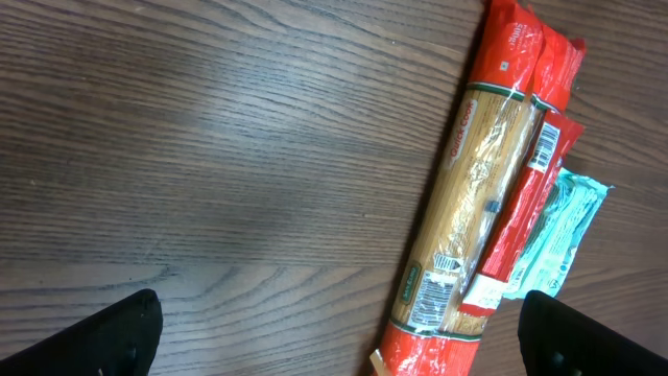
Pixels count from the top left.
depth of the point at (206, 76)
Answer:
18.6 centimeters.
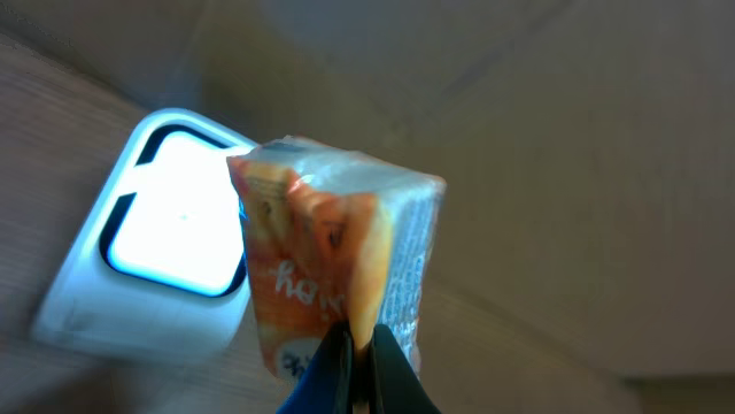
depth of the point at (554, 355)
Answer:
52.3 centimeters.
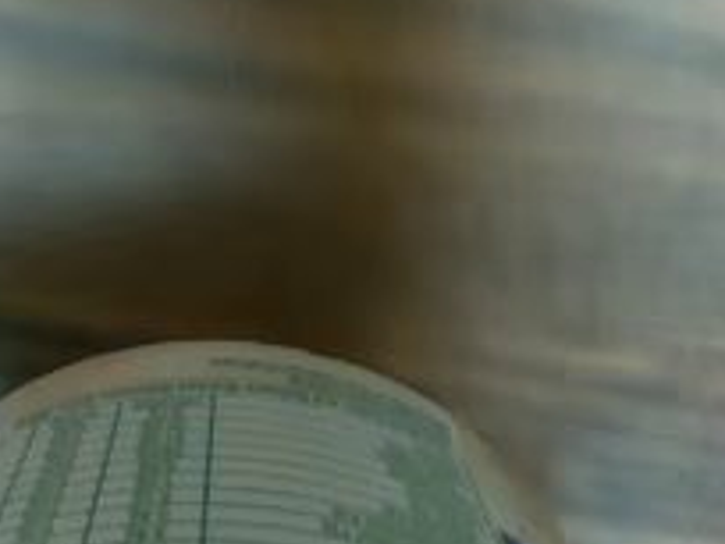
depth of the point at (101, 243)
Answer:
11.1 centimeters.
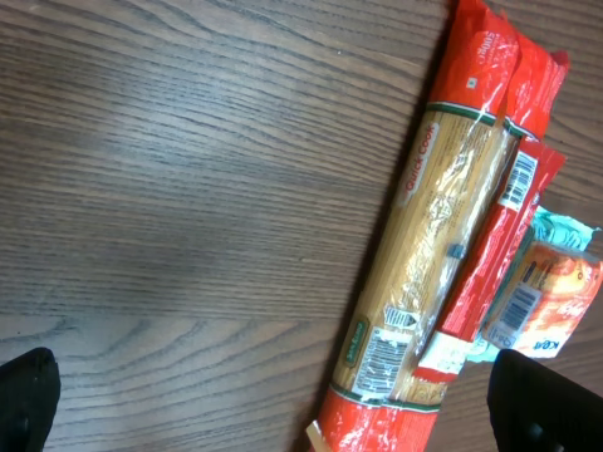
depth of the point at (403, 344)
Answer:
25.4 centimeters.
